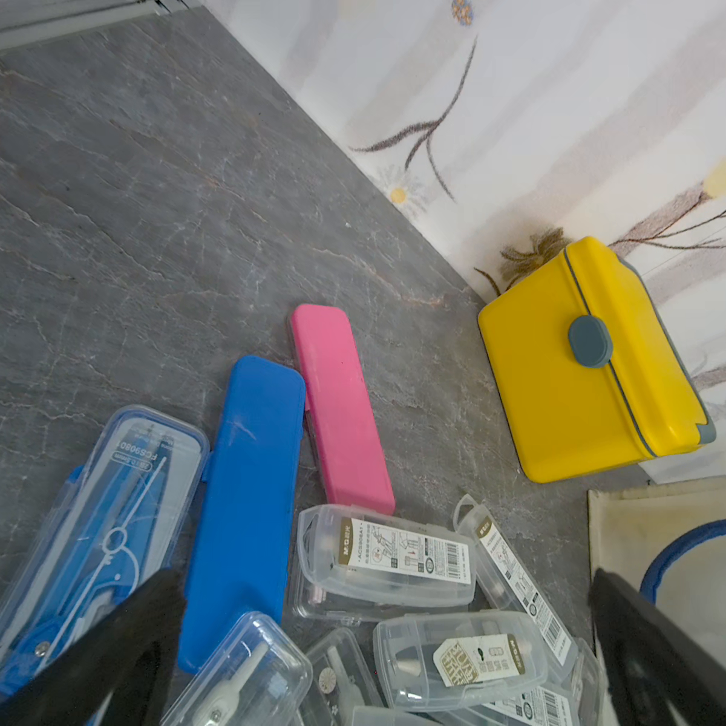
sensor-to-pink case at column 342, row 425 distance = 284 mm
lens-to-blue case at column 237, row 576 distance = 205 mm
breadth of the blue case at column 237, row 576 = 49 mm
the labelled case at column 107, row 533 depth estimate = 180 mm
